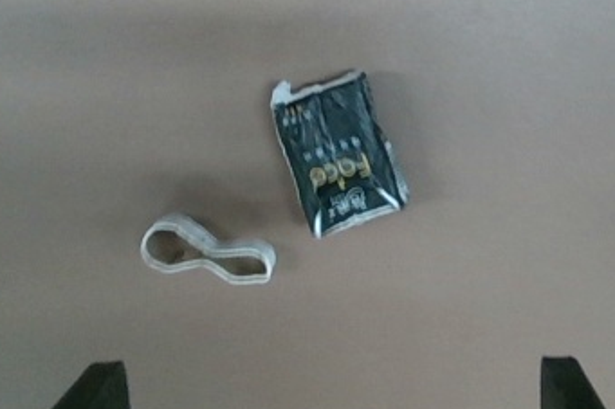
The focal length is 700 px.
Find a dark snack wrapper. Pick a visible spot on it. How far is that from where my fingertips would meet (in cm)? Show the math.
Where the fingertips would meet: pixel (335, 372), depth ≈ 16.4 cm
Dark snack wrapper: pixel (343, 164), depth ≈ 34.3 cm
Forward = object depth − fingertip depth = 34.3 − 16.4 = 17.9 cm
Right of the fingertips ≈ -0.8 cm
Down from the fingertips ≈ -3.7 cm
Total distance = √(forward² + right² + down²) = √(17.9² + (-0.8)² + (-3.7)²) = 18.3 cm
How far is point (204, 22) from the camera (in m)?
0.36
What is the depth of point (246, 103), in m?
0.37
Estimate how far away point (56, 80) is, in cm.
36.3
